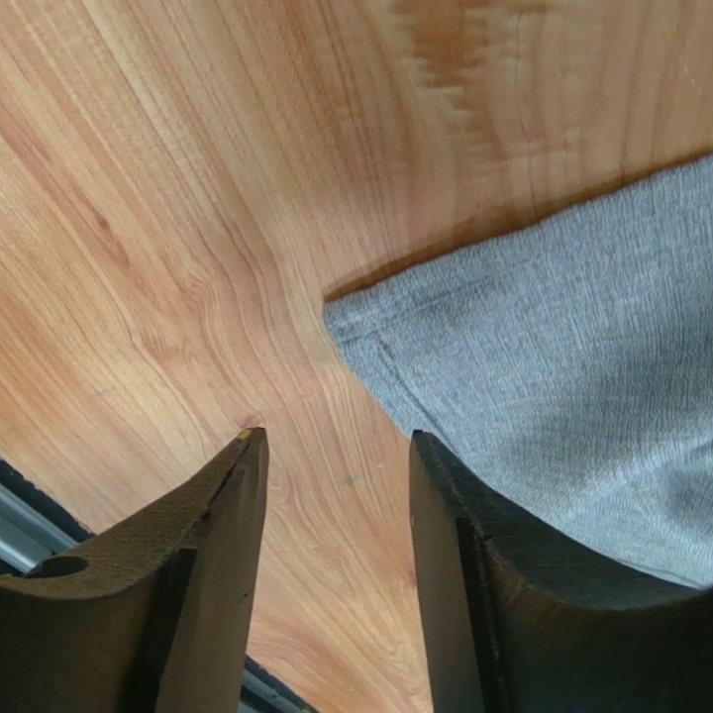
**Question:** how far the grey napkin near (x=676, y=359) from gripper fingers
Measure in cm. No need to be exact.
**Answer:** 9

